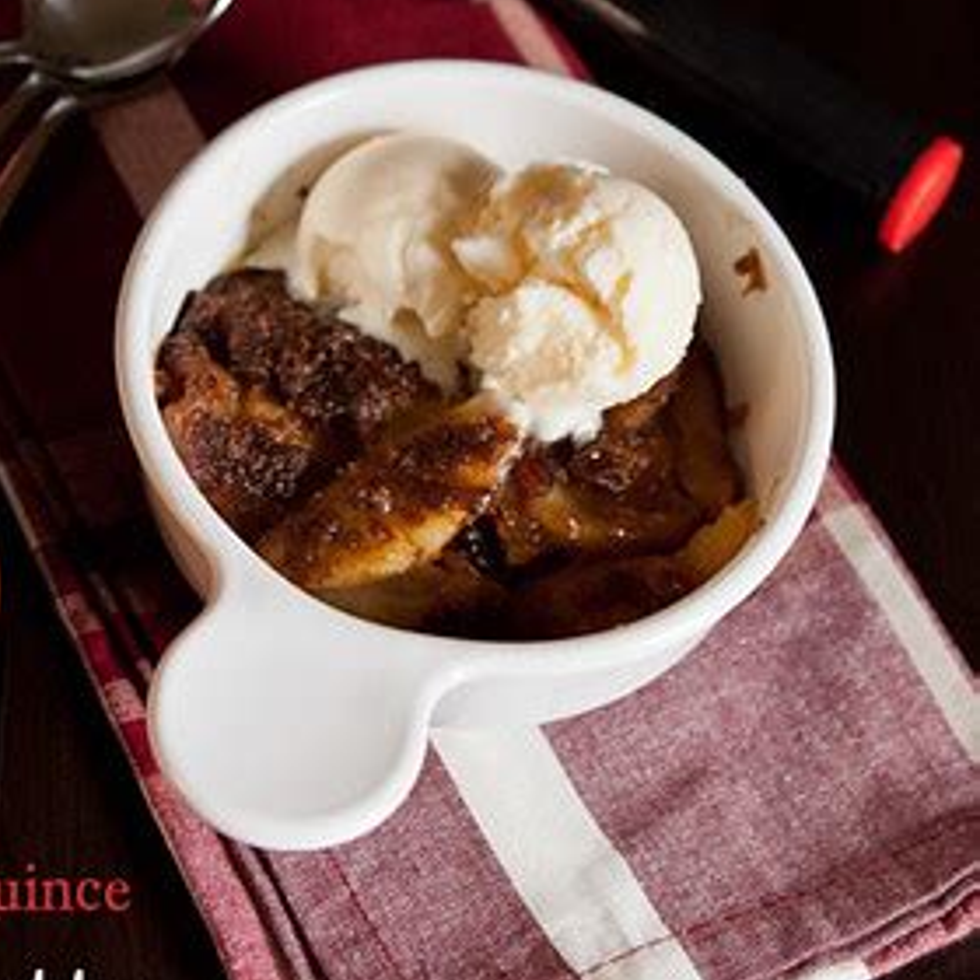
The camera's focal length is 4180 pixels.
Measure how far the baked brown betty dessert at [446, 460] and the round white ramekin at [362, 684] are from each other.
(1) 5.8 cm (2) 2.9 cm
1

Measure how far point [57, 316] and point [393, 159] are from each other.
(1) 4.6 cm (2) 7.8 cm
2

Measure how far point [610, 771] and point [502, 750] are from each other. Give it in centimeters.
2.0 cm

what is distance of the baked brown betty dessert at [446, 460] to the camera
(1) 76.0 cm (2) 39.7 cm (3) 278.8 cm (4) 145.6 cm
1

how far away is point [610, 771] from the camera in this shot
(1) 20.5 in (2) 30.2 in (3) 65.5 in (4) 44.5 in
2

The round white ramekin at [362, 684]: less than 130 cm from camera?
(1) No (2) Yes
2

